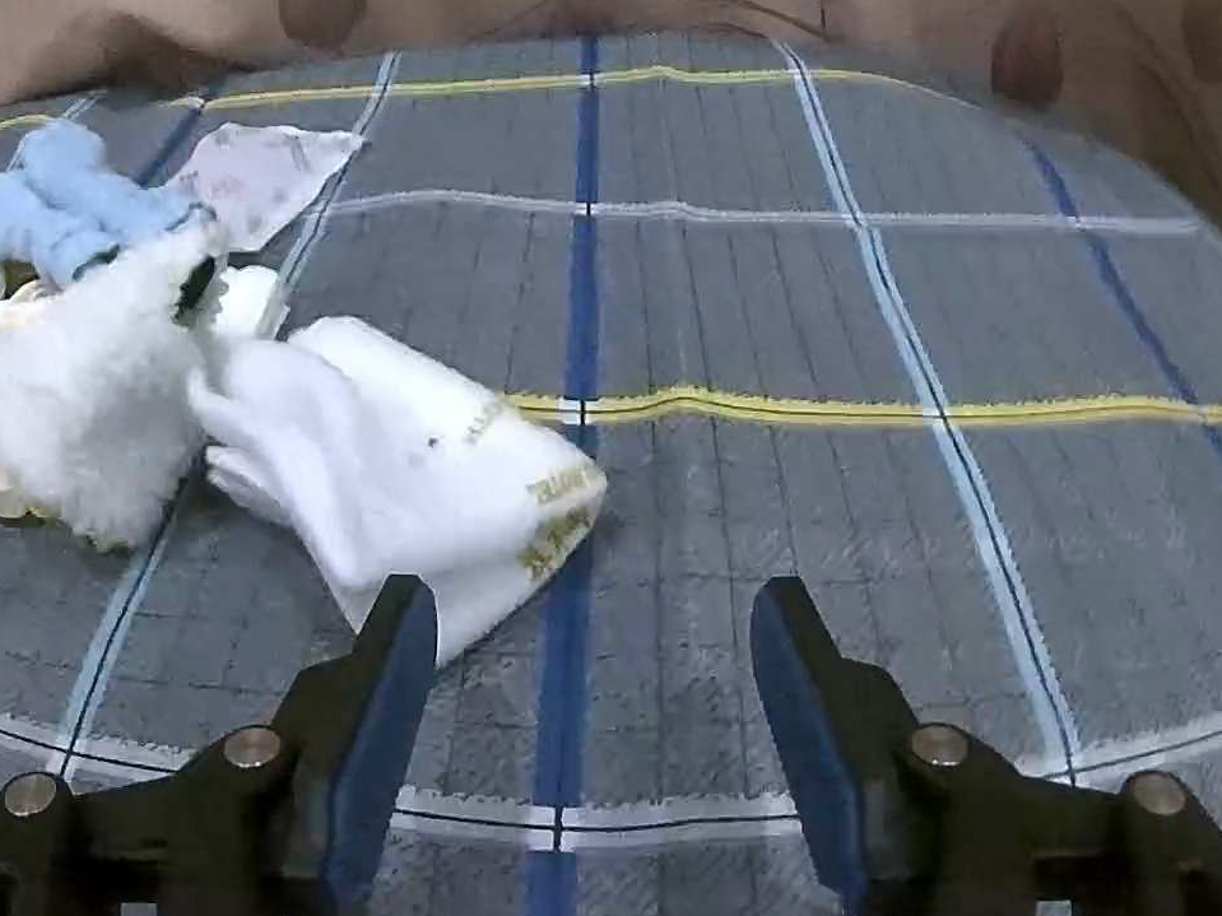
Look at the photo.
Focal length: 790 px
- the white fleecy cloth @ (394, 463) width: 76 millimetres
- depth reading for the fluffy white cloth @ (89, 428): 145 millimetres
